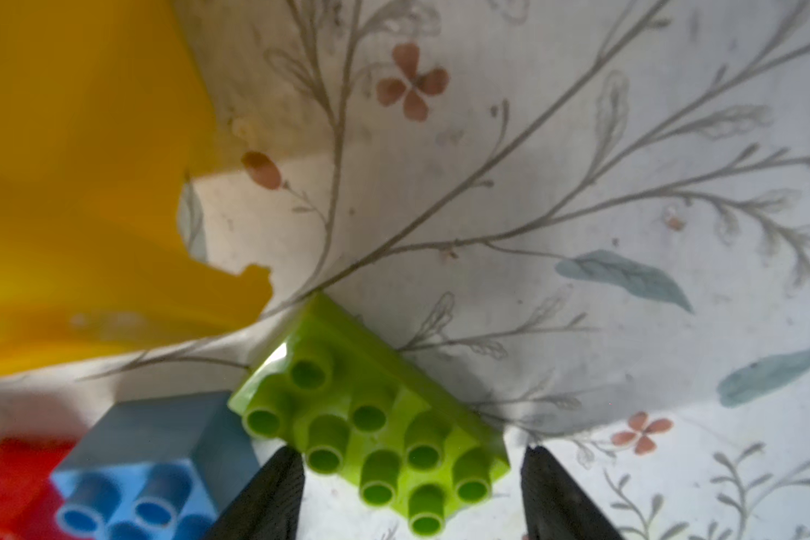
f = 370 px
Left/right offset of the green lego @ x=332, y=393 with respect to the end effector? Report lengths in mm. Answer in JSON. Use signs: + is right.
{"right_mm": -19}
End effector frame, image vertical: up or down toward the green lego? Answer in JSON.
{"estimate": "up"}
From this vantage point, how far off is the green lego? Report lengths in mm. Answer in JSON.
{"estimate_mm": 81}
